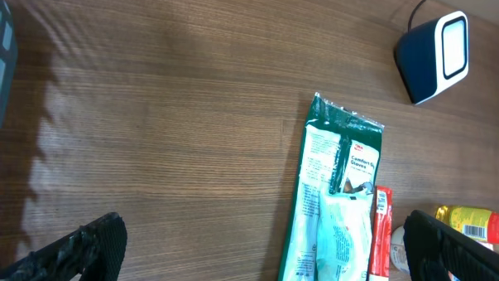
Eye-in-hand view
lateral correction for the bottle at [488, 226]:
Right
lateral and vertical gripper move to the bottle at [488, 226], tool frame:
Right 31.3 centimetres / down 21.1 centimetres
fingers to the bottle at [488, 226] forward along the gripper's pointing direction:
20.7 centimetres
